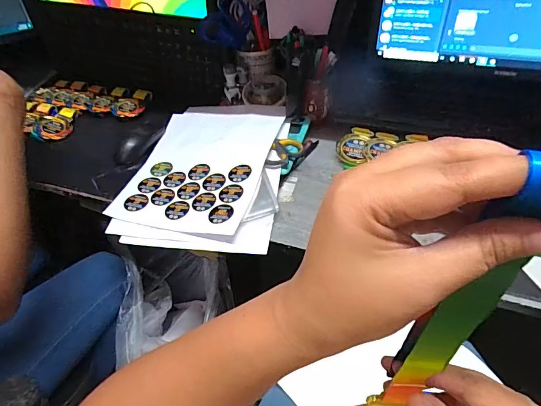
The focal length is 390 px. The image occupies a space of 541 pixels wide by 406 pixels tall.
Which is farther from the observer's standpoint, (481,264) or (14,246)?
(14,246)

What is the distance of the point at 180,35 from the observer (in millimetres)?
741

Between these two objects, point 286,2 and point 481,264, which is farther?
point 286,2

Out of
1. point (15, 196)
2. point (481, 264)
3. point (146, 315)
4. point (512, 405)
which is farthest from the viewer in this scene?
point (146, 315)

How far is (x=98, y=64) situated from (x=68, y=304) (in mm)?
511

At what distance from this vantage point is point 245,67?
749 millimetres

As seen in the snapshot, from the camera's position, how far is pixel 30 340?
1.963 feet

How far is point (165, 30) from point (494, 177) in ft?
2.43

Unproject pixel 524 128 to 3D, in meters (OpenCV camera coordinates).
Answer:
(0.415, -0.122, 0.646)

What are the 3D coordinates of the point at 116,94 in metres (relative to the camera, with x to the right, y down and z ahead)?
(-0.324, -0.227, 0.802)

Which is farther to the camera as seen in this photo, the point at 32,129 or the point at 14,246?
the point at 32,129

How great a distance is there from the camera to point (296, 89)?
65.1 cm

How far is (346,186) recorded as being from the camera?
0.560 ft

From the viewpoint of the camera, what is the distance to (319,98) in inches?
26.34

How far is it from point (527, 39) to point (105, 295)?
819mm

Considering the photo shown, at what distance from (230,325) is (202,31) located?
58.8 centimetres

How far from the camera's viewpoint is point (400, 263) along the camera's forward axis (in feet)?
0.54

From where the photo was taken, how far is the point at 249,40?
719 millimetres

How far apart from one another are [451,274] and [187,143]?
56.7cm

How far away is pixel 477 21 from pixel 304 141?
322 mm

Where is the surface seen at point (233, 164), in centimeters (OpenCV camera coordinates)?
(-5.8, -6.1, 60.5)

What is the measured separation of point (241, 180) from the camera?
57.8 centimetres

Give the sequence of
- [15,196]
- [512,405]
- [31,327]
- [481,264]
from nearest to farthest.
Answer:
[481,264], [512,405], [15,196], [31,327]
